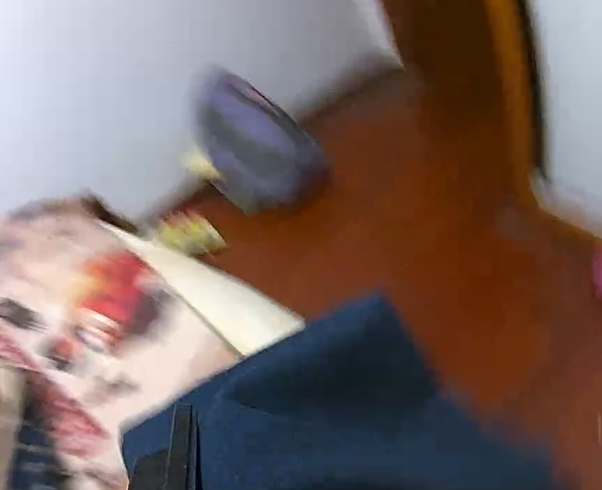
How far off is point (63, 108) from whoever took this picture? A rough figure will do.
About 115 centimetres
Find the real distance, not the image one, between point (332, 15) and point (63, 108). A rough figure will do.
About 112 centimetres
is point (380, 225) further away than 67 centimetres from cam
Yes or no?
Yes
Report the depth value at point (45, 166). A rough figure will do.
About 117 centimetres
